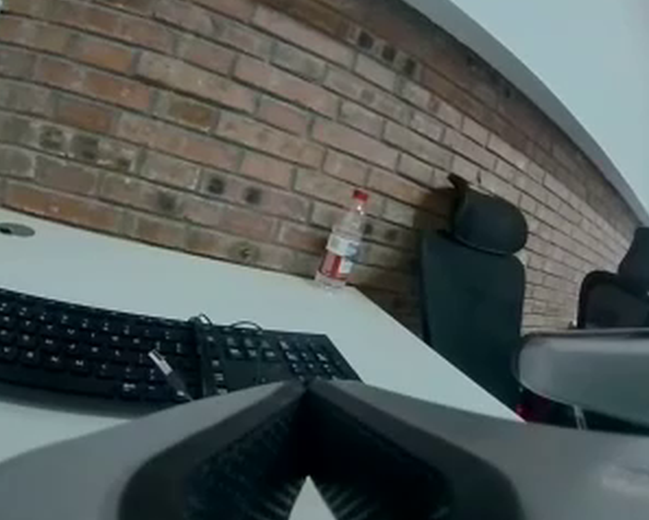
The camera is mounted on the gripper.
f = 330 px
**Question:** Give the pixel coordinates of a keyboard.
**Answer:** (103, 337)

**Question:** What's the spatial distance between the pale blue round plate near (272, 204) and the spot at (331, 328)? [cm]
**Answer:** not in frame

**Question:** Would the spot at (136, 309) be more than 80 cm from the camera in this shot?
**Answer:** no

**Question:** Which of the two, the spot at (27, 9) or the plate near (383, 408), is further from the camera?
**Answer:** no plate visible

